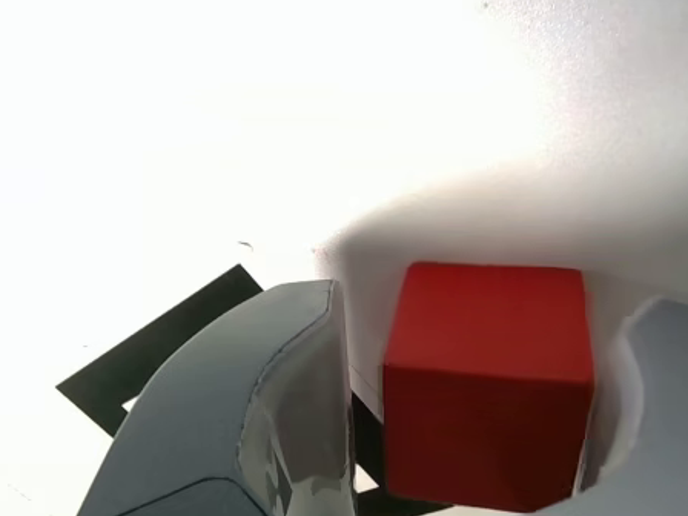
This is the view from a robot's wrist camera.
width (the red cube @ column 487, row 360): 0.038 m
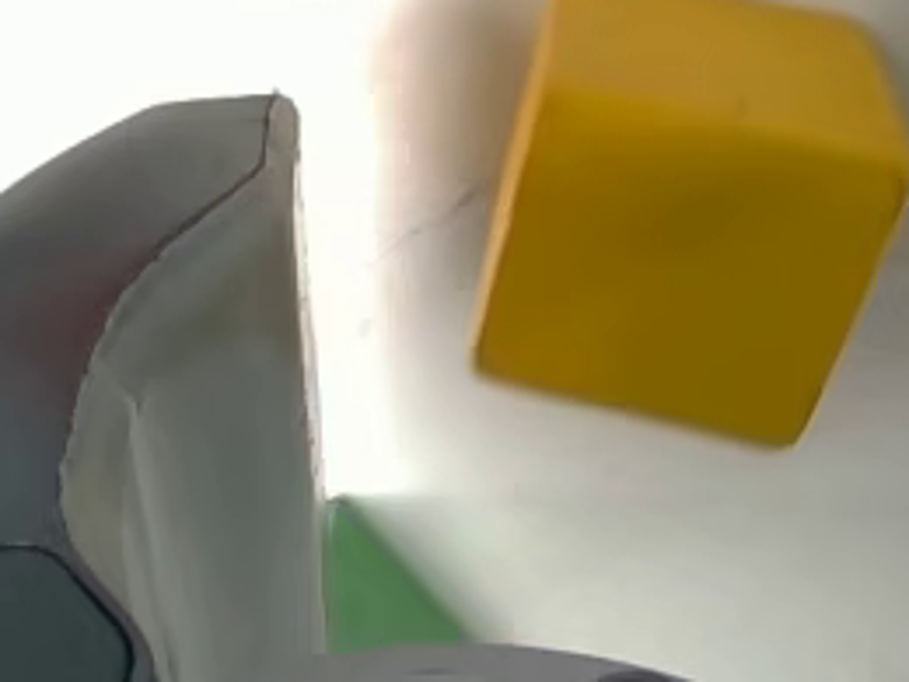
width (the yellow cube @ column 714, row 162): 0.041 m
